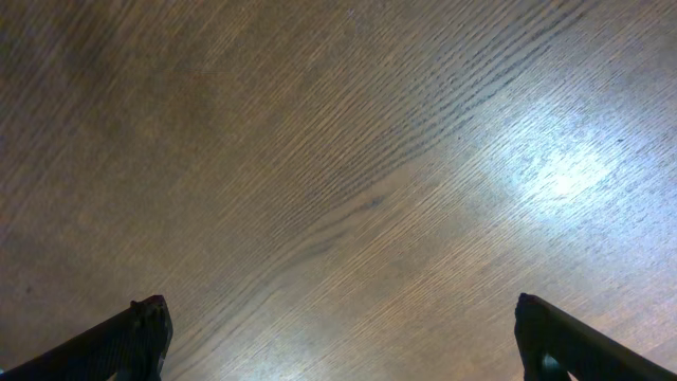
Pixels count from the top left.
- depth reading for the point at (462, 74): 20cm
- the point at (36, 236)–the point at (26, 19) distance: 14cm
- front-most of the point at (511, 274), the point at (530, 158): the point at (530, 158)
